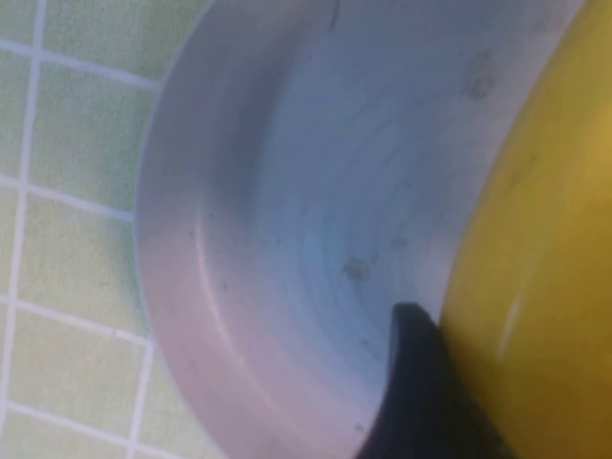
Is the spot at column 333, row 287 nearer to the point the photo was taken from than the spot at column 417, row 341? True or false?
false
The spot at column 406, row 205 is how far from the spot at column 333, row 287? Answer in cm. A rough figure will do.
3 cm
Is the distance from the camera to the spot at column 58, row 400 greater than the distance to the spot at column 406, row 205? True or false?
true
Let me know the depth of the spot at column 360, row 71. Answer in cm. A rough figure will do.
15 cm
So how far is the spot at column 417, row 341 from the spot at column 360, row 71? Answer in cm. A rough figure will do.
8 cm
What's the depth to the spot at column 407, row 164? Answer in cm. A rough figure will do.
16 cm
